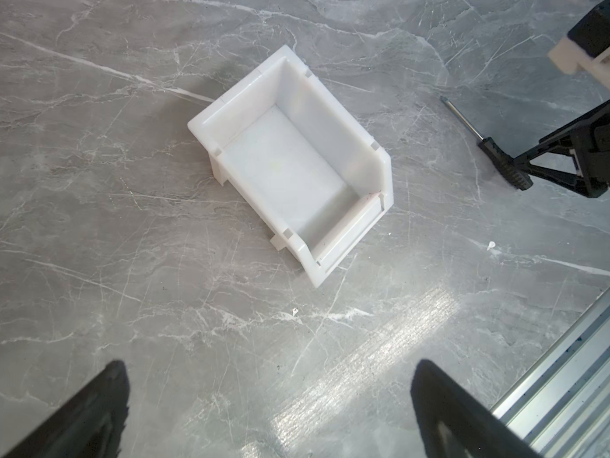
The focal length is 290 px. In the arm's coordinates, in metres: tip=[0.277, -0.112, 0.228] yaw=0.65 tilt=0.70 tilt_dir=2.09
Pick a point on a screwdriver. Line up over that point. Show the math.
Screwdriver: at (515, 175)
Where the gripper would land: (254, 313)
Offset right in the image ≈ 0.309 m
Offset up in the image ≈ 0.145 m
Image right, in the arm's axes = (cos(yaw), sin(yaw)) = (cos(0.65), sin(0.65)) = (0.796, 0.605)
Image up, in the arm's axes = (-sin(yaw), cos(yaw)) = (-0.605, 0.796)
Move = offset right * image right + offset up * image up = 0.309 * (0.796, 0.605) + 0.145 * (-0.605, 0.796) = (0.158, 0.302) m
Target = tip + move = (0.277, -0.112) + (0.158, 0.302) = (0.435, 0.190) m
Length of the move = sqrt(0.158^2 + 0.302^2) = 0.341 m
Lined up already (within 0.02 m)? 0.341 >= 0.02, so no
